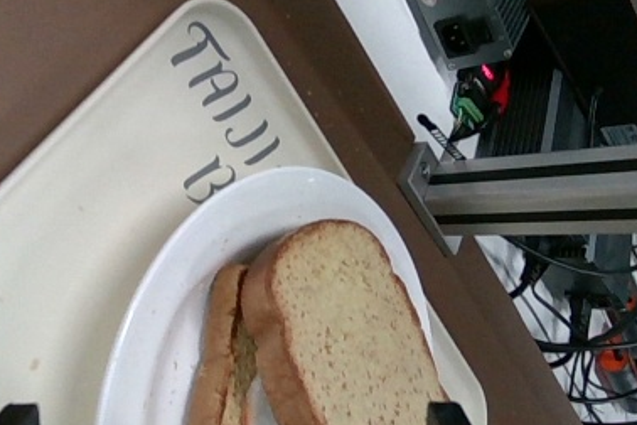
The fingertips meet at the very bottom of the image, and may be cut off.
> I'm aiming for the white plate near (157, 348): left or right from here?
left
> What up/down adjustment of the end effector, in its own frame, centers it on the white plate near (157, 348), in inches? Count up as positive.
-0.9
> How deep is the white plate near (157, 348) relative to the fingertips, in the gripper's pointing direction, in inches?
4.3
